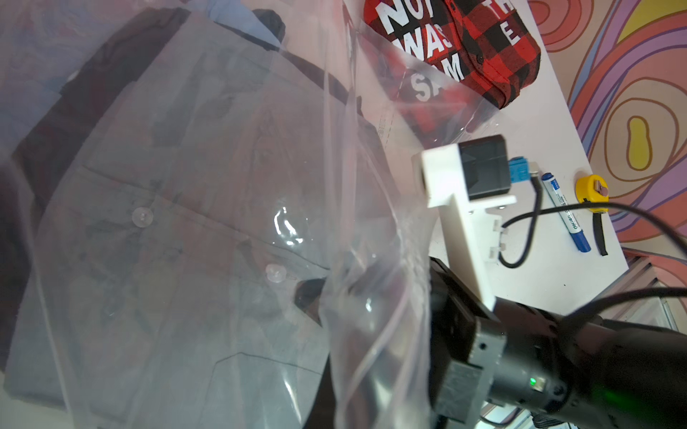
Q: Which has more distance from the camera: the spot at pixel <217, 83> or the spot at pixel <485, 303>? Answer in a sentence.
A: It would be the spot at pixel <217, 83>.
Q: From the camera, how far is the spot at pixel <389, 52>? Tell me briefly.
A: Roughly 34 cm from the viewpoint.
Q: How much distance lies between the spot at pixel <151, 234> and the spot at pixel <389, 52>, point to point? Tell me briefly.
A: Straight line: 35 cm.
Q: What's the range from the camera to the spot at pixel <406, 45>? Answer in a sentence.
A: I'd estimate 33 cm.
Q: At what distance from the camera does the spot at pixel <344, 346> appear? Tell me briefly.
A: Estimated at 8 cm.
